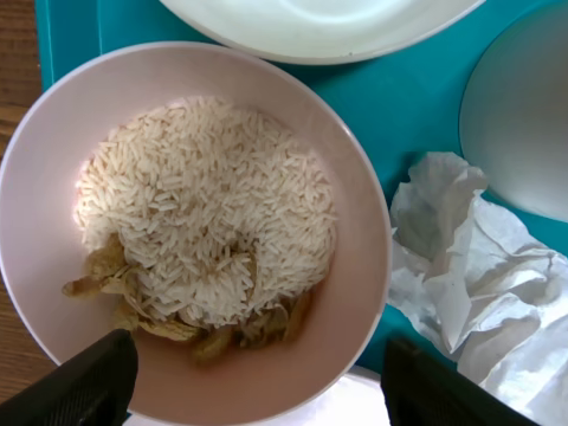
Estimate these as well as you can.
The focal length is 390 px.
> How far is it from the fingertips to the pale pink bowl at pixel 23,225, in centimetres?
8.6 cm.
